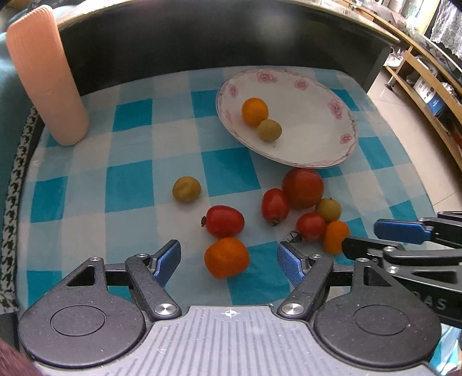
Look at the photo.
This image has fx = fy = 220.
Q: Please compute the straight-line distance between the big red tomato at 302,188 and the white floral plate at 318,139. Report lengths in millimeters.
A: 99 millimetres
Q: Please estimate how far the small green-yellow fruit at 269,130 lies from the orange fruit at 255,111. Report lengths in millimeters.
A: 29 millimetres
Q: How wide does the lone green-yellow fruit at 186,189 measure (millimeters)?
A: 28 millimetres
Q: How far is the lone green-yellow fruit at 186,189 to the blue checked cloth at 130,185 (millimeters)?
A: 69 millimetres
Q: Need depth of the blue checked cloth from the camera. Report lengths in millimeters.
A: 215 millimetres
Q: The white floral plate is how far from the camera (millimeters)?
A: 258 millimetres
